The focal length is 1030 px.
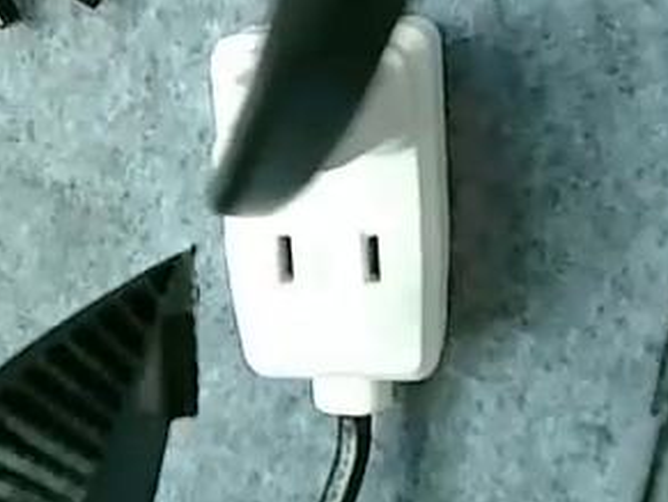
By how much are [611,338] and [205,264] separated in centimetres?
6.2

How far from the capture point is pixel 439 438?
0.540 feet

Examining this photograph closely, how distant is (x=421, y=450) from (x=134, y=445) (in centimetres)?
6.8

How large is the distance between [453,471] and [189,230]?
5.5cm

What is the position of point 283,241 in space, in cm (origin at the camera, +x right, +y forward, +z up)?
(-0.7, 14.1, 0.1)

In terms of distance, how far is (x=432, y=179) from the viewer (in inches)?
5.35

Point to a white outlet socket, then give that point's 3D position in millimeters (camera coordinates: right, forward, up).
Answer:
(336, 260), at (0, 139, -1)

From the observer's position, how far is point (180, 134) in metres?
0.159

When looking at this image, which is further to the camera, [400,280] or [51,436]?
[400,280]

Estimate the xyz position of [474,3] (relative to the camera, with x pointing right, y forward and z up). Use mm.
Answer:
(20, 145, 35)

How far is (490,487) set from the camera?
0.542 ft

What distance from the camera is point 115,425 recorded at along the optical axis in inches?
4.01

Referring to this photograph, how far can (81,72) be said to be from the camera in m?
0.159

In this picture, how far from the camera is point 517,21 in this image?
14.5 cm

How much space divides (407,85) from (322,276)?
28 millimetres

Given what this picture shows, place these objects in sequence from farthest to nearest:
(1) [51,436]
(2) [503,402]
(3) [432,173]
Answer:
(2) [503,402]
(3) [432,173]
(1) [51,436]

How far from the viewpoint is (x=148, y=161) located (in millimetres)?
161
